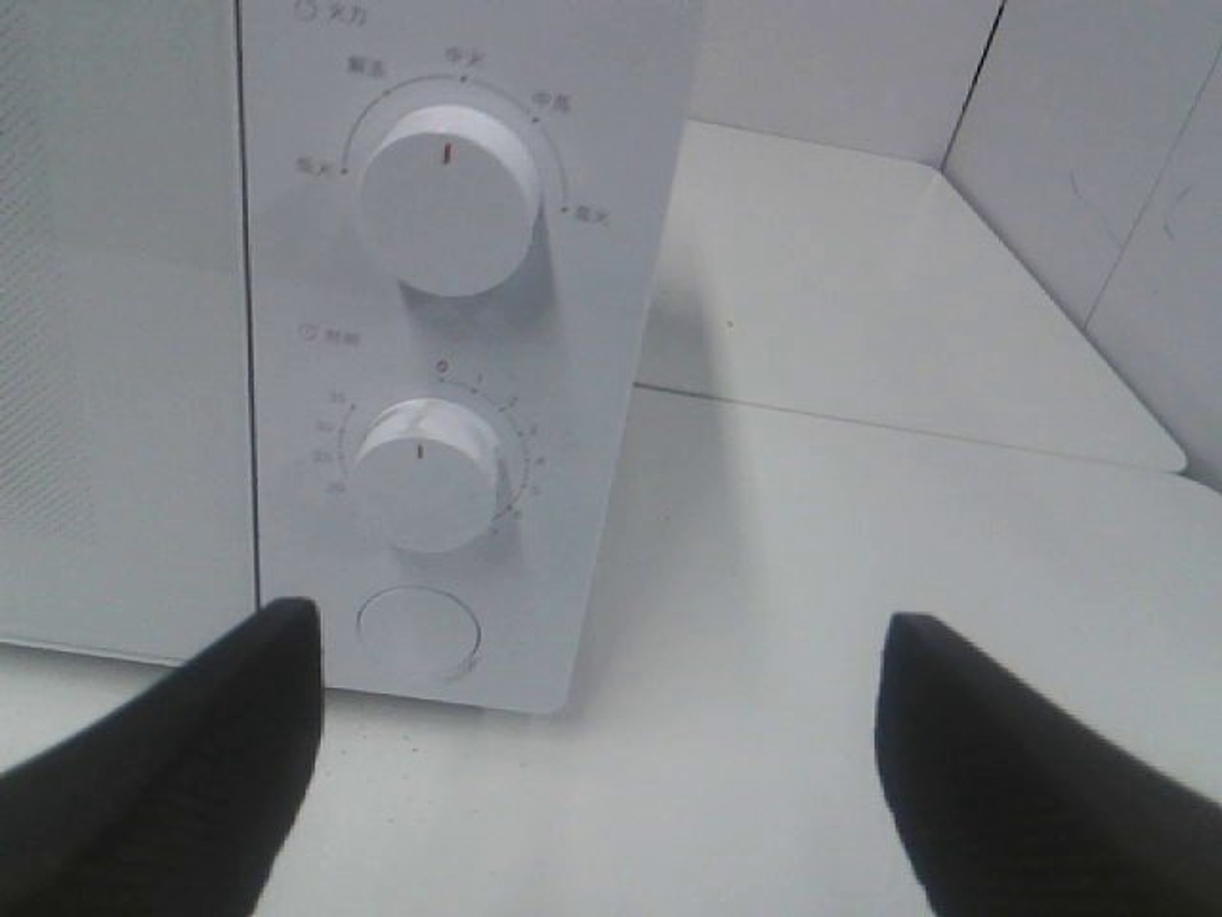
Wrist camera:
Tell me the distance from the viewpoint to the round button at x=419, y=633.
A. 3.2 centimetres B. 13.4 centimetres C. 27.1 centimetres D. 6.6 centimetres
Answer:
C. 27.1 centimetres
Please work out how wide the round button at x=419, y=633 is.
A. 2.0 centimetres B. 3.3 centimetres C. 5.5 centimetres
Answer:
B. 3.3 centimetres
